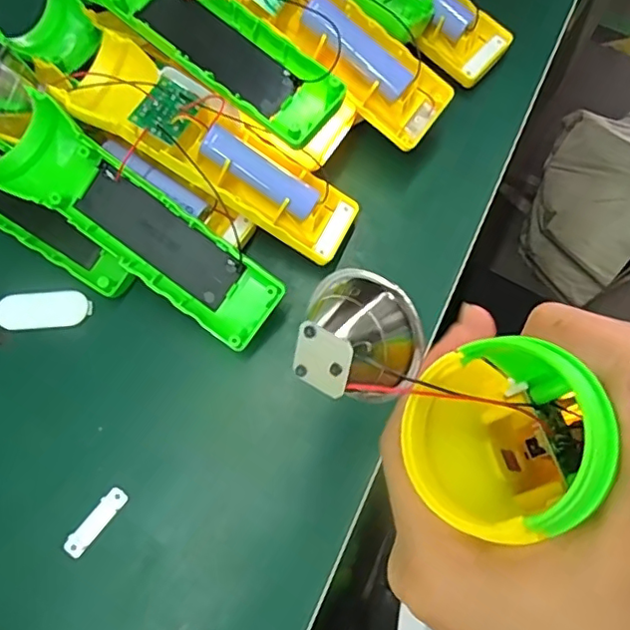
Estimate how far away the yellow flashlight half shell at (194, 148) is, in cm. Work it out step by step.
Edge pixels: (87, 69), (346, 237)
Actual span ≈ 16.2 cm
Apparent span = √((346 - 87)² + (237 - 69)²) = 309 px
Focal length ≈ 580 px
Depth = focal length · actual span / apparent span = 580 · 16.2 / 309 = 30.4 cm
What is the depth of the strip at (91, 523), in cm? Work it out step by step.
Edge pixels: (123, 490), (67, 555)
Actual span ≈ 4.2 cm
Apparent span = √((123 - 67)² + (555 - 490)²) = 86 px
Depth = focal length · actual span / apparent span = 580 · 4.2 / 86 = 28.3 cm
